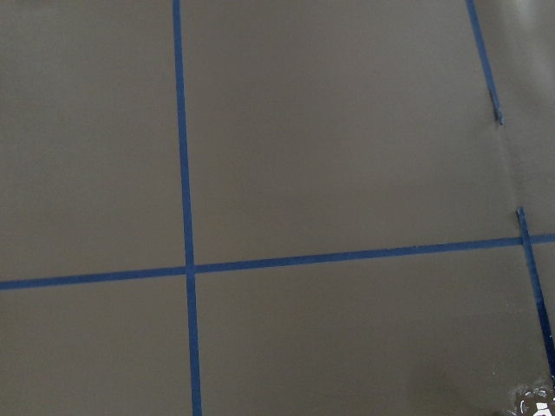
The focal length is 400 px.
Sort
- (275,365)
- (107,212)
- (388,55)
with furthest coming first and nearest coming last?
(388,55)
(107,212)
(275,365)

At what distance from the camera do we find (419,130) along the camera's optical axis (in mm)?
506

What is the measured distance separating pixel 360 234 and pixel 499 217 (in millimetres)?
172

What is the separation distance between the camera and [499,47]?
532mm

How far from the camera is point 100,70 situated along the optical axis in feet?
1.680

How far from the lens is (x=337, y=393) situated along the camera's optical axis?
0.442 metres

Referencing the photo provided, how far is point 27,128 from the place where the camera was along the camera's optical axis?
49.4 centimetres

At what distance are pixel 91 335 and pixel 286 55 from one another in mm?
410

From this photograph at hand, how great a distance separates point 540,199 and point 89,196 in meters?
0.545

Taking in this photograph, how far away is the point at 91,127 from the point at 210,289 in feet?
0.812

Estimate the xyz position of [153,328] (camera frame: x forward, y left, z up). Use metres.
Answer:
(0.451, 0.138, -0.132)

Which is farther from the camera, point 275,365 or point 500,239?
point 500,239

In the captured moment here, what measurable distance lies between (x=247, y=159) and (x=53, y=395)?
0.339 metres

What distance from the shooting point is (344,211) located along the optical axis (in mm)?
483

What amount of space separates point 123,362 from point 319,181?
0.303 meters

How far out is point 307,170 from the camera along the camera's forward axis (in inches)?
19.38

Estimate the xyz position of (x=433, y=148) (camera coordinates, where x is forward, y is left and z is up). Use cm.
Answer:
(50.2, -19.3, 7.7)

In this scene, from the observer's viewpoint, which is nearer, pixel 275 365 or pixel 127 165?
pixel 275 365

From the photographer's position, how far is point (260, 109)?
1.661 feet

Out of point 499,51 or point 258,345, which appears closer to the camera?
point 258,345

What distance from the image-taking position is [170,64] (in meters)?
0.516

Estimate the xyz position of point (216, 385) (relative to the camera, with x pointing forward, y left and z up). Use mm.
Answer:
(441, 67, -191)

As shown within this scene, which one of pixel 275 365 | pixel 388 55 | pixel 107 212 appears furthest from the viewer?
pixel 388 55
